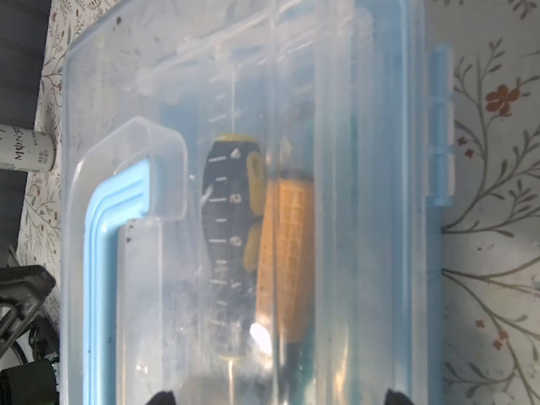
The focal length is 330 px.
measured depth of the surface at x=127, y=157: 12 centimeters.
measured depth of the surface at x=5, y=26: 54 centimeters.
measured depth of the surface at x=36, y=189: 56 centimeters.
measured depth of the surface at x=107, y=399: 12 centimeters.
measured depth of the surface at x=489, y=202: 15 centimeters.
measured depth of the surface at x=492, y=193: 15 centimeters.
